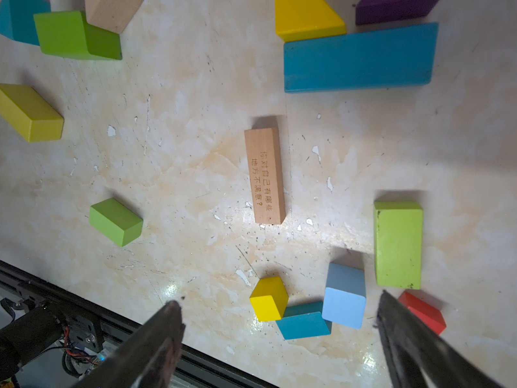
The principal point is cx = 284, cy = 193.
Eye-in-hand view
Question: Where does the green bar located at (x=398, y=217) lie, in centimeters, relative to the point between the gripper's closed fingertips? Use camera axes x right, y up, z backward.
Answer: (8.2, 3.2, -5.8)

